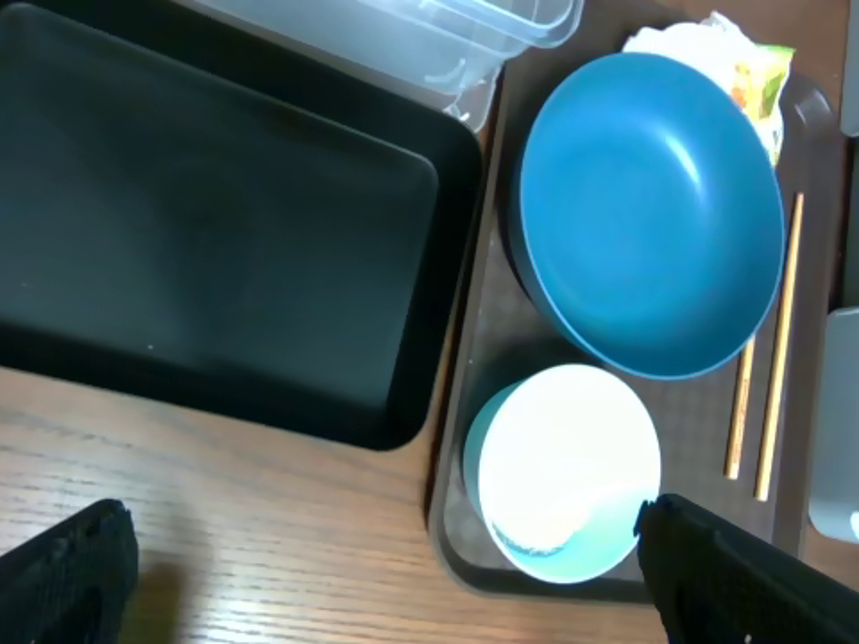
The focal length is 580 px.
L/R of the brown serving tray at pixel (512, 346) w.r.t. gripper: right
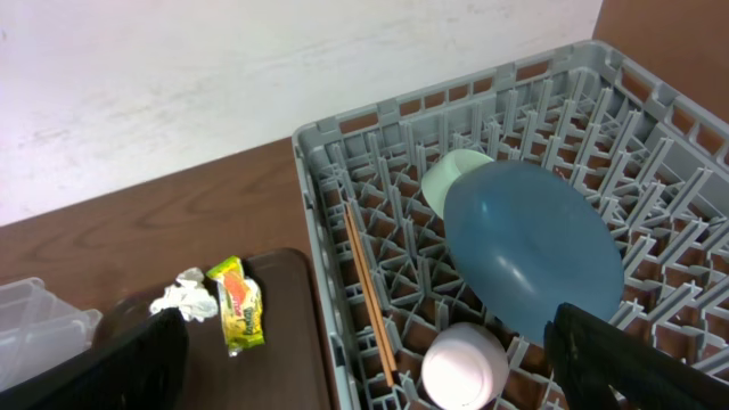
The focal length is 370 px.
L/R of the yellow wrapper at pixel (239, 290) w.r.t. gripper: left
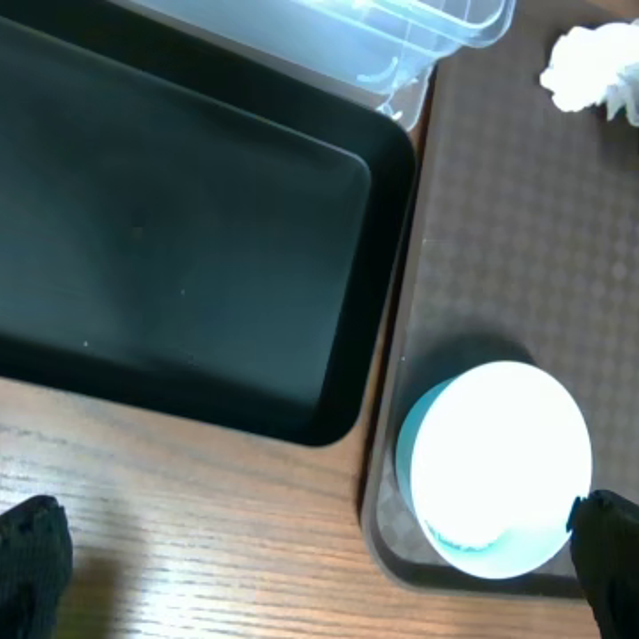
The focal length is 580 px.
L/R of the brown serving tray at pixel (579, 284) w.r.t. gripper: right
